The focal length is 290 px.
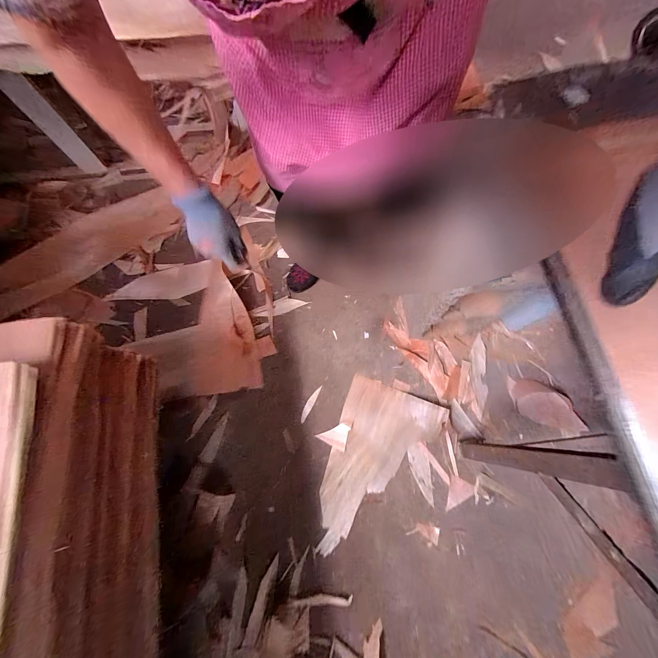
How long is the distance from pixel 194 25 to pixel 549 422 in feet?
4.677

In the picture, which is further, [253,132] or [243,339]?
[243,339]

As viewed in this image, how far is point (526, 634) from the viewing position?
0.707 meters

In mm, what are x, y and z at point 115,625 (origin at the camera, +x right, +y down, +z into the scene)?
(-327, 454, 439)

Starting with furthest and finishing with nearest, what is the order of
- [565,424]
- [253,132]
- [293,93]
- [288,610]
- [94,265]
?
1. [94,265]
2. [565,424]
3. [288,610]
4. [253,132]
5. [293,93]

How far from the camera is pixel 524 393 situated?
0.880 meters

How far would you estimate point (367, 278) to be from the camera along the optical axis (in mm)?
1001

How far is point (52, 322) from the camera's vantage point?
17.31 inches

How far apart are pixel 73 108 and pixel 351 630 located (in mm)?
1819

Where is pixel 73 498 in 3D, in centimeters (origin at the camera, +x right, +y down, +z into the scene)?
(-36.6, 24.3, 40.9)

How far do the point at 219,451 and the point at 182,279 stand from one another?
598 millimetres

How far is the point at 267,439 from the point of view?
0.842 meters

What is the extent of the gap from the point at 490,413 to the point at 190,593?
90.5 centimetres

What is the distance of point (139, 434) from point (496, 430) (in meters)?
0.918

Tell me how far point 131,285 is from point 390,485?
107.4 centimetres

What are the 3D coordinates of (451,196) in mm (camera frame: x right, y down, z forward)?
(255, -275, 596)

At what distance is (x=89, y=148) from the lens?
1.045 metres

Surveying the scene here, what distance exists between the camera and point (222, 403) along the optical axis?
87.5cm

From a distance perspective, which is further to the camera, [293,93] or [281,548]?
[281,548]

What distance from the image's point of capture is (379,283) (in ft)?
3.286

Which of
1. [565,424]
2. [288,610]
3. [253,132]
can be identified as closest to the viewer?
[253,132]

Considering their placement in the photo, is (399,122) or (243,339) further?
(243,339)

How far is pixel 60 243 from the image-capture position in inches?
40.64
